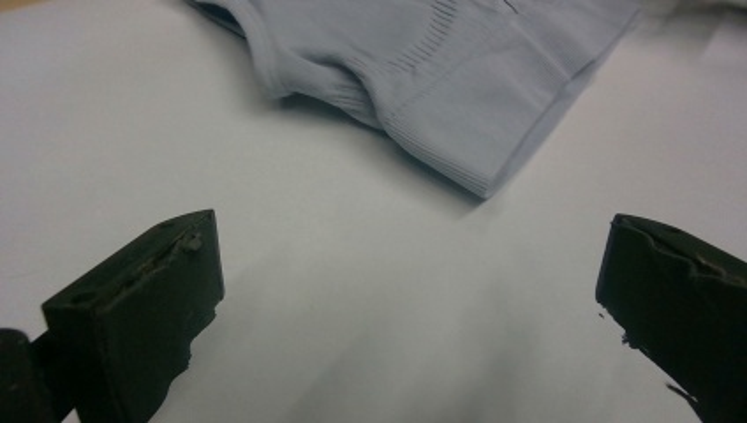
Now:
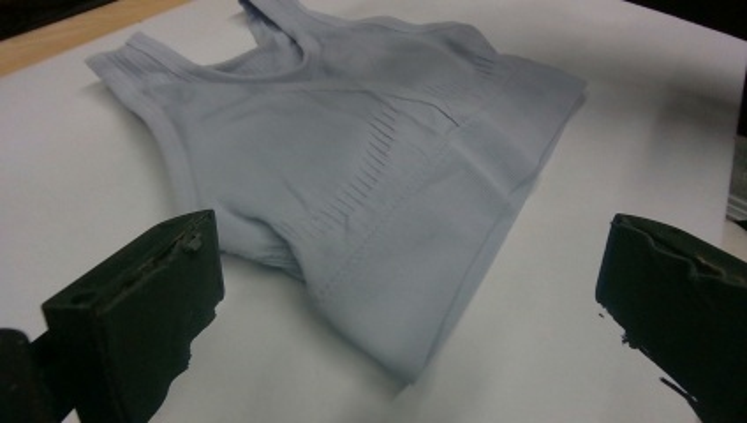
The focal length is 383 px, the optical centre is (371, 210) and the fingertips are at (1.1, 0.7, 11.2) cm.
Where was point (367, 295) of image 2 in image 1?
[436, 121]
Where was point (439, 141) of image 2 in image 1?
[500, 19]
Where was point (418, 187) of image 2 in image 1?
[480, 53]
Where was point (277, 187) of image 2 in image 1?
[347, 42]
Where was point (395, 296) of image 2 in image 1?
[463, 128]
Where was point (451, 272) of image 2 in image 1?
[514, 128]
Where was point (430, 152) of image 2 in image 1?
[492, 26]
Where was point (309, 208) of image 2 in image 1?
[377, 59]
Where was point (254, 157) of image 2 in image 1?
[325, 22]
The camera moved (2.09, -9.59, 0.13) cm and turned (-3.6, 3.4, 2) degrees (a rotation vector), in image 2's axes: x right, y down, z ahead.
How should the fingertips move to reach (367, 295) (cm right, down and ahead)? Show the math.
Same point in image 1: (436, 121)
Lens distortion: small
Corrected for the turn = (436, 121) rotated by (3.6, -3.4, -2) degrees = (410, 94)
Parallax in y = 94 − 295 = -201 px
Pixels from centre = 94 − 210 = -116 px
Depth = (focal length × move down − pixels from centre × move ahead) ÷ parallax = (383 × (-9.59) − (-116) × 0.13) ÷ (-201) = (-3672.97 − (-15.08)) ÷ (-201) = -3657.89 ÷ (-201) = 18.2 cm
Right of the camera = (x − centre x) × depth ÷ focal length = (367 − 371) × 18.2 ÷ 383 = -0.2 cm
Down from the camera = (y − centre y) × depth ÷ focal length = (295 − 210) × 18.2 ÷ 383 = 4.0 cm
From the fingertips = (right, down, depth) − fingertips = (-0.2, 4.0, 18.2) − (1.1, 0.7, 11.2) = (-1.3, 3.3, 7.0) cm
Is that point where the fingertips would close? no
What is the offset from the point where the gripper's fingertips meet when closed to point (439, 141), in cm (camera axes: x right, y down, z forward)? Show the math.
Same point in image 1: (500, 19)
Lens distortion: small
Corrected for the turn = (500, 19) rotated by (3.6, -3.4, -2) degrees = (472, -12)
Parallax in y = -12 − 141 = -153 px
Pixels from centre = -12 − 210 = -222 px
Depth = (focal length × move down − pixels from centre × move ahead) ÷ parallax = (383 × (-9.59) − (-222) × 0.13) ÷ (-153) = (-3672.97 − (-28.86)) ÷ (-153) = -3644.11 ÷ (-153) = 23.8 cm
Right of the camera = (x − centre x) × depth ÷ focal length = (439 − 371) × 23.8 ÷ 383 = 4.2 cm
Down from the camera = (y − centre y) × depth ÷ focal length = (141 − 210) × 23.8 ÷ 383 = -4.3 cm
From the fingertips = (right, down, depth) − fingertips = (4.2, -4.3, 23.8) − (1.1, 0.7, 11.2) = (3.1, -5.0, 12.6) cm
Is that point where the fingertips would close? no
